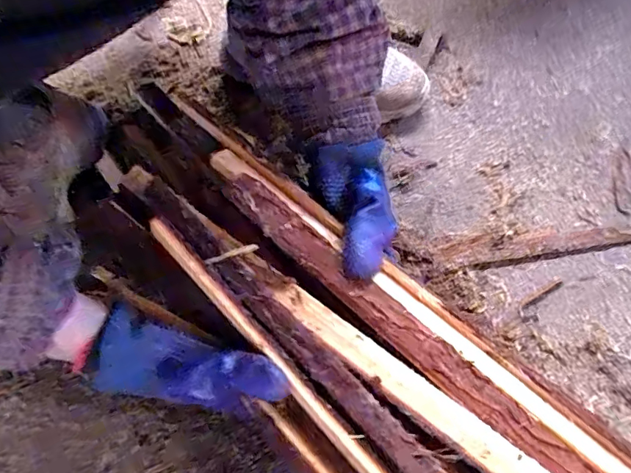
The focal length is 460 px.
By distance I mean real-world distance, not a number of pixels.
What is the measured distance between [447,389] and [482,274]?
0.505 ft

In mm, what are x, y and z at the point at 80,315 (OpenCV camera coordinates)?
(-155, 52, 321)

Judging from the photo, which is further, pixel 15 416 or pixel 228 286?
pixel 15 416

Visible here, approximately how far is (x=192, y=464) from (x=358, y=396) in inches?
6.75

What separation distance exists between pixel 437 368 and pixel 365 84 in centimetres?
20.8

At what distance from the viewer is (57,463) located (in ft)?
1.283

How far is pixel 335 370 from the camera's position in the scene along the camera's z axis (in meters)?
0.289

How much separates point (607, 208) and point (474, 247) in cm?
14.0

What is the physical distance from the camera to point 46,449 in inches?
15.61

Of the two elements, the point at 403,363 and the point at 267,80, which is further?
the point at 267,80

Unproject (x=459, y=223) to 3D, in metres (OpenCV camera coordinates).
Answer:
(0.140, -0.012, 0.438)

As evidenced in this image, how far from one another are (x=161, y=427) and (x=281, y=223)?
0.206 m

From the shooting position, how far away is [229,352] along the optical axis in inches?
11.78

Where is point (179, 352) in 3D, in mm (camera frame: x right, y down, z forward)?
(-90, 78, 318)

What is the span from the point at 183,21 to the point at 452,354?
517mm

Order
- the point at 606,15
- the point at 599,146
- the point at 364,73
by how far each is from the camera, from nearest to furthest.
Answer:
1. the point at 364,73
2. the point at 599,146
3. the point at 606,15

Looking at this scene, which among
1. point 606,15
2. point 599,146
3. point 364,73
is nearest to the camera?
point 364,73

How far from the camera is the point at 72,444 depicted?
0.395 m

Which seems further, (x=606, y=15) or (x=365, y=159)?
(x=606, y=15)

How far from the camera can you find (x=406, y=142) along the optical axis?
485 millimetres

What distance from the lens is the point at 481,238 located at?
0.427 metres

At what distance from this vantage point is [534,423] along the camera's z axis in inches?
11.32

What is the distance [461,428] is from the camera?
0.281 m
